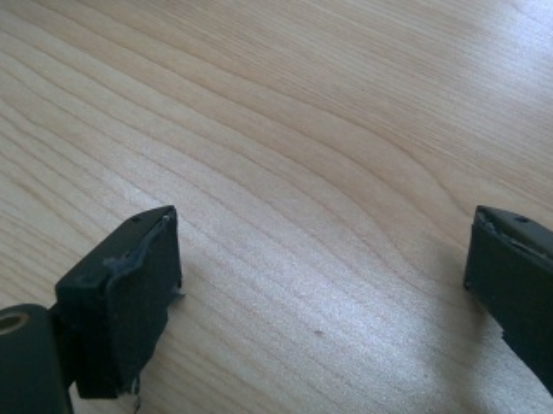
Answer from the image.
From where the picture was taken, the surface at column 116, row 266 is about 0.06 m away.
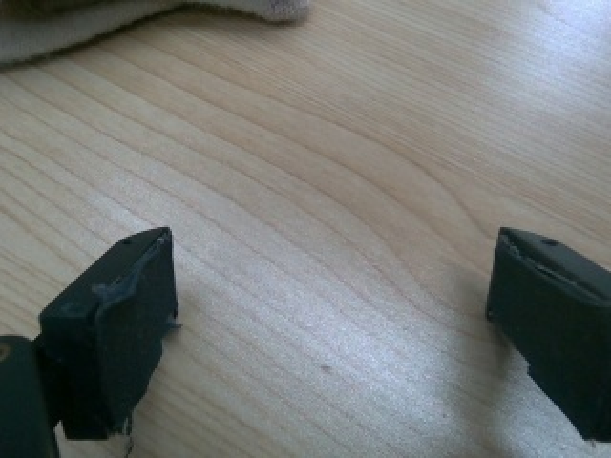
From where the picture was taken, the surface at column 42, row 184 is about 0.12 m away.
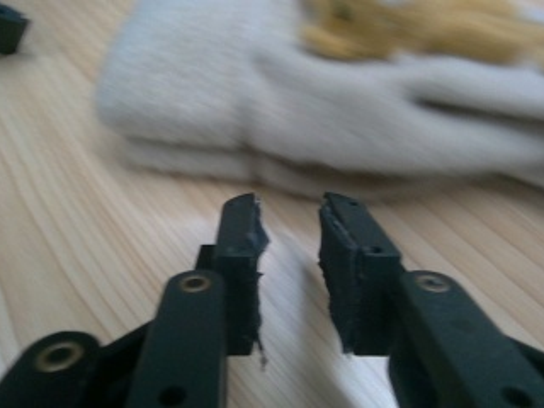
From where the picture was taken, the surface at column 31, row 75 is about 0.17 m away.
